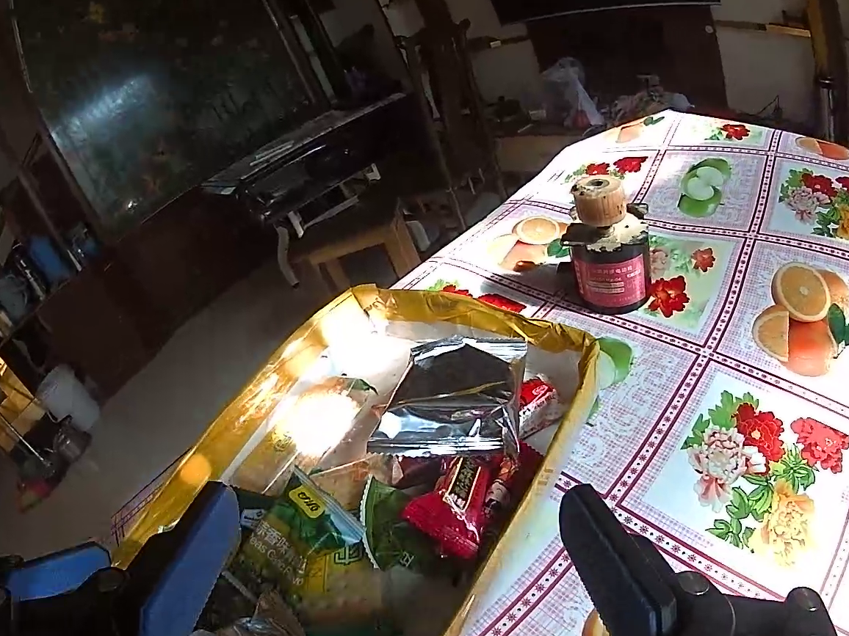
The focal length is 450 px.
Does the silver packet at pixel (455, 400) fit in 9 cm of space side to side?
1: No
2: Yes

2

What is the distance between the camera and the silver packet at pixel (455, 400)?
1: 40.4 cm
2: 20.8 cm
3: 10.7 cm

2

